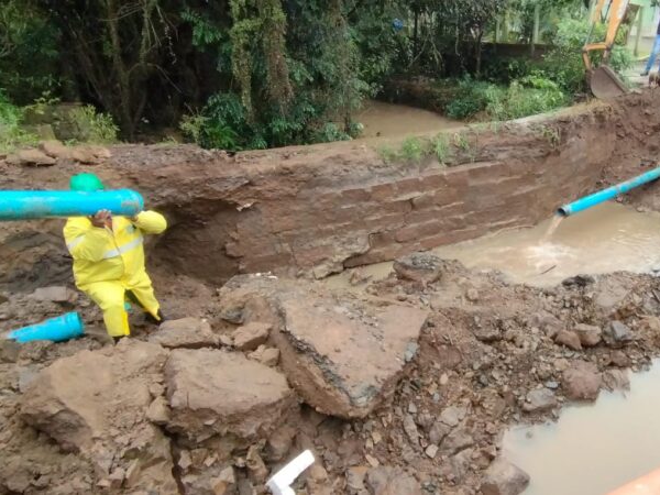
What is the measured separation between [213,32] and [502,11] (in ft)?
19.0

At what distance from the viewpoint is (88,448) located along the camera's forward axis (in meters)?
2.66

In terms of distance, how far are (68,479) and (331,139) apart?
16.2 ft

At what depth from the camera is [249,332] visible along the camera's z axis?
3491mm

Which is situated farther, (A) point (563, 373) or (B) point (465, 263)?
(B) point (465, 263)

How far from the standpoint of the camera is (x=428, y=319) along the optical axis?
12.8 ft

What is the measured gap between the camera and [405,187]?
19.5ft

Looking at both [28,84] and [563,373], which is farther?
[28,84]

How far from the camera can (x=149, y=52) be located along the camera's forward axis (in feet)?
20.0

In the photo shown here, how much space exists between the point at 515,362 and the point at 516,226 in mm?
3241

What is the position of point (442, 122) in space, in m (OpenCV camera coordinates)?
(1.86, -2.05, 8.66)

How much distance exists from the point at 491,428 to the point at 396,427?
675 millimetres

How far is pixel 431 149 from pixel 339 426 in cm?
366

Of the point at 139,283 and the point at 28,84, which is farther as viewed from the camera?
the point at 28,84

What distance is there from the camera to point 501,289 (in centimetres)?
467

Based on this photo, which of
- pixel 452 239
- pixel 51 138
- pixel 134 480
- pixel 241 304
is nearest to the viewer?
pixel 134 480

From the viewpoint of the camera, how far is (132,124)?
6715mm

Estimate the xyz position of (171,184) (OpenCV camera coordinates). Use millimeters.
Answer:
(-1460, -585, 5042)

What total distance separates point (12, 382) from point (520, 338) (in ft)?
11.1

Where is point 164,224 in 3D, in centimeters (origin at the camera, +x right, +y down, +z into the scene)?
(-117, -16, 389)

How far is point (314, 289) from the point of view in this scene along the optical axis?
431 centimetres

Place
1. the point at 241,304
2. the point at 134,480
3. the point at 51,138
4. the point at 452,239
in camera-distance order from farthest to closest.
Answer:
the point at 452,239 → the point at 51,138 → the point at 241,304 → the point at 134,480

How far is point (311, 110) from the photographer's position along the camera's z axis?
21.2ft
